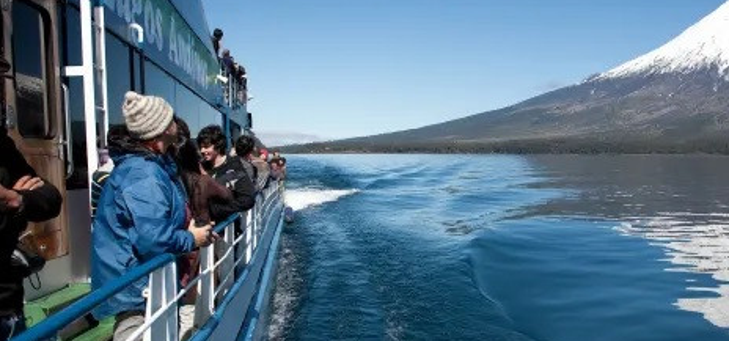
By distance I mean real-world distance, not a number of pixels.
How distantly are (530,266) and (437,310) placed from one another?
13.2 feet

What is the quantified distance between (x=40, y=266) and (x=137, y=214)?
512mm

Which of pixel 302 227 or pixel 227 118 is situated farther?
pixel 302 227

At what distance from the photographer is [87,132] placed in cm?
491

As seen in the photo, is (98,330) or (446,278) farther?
(446,278)

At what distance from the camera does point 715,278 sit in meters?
11.0

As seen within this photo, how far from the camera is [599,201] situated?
87.2ft

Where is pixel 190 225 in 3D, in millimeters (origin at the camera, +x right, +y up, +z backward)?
(-1066, -342, -4277)

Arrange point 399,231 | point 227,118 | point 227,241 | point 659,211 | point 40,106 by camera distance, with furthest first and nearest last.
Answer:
1. point 659,211
2. point 399,231
3. point 227,118
4. point 227,241
5. point 40,106

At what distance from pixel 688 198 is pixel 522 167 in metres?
39.7

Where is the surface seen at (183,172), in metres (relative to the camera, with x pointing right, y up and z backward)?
(-1.38, -0.02, -5.33)

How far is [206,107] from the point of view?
11022 millimetres

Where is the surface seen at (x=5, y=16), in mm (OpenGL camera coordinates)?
(-2087, 895, -4173)

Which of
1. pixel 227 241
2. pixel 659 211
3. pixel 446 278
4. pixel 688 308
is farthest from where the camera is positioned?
pixel 659 211

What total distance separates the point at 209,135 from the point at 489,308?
15.0 ft

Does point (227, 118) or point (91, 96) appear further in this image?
point (227, 118)

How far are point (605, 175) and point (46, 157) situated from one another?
52472mm

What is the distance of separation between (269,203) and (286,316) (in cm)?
382

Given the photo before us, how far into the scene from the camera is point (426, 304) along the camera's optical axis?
366 inches

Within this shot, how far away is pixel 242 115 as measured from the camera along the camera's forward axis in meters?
17.6

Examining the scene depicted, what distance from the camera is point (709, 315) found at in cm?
871

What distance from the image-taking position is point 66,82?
16.1 feet

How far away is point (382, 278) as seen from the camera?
11063 mm
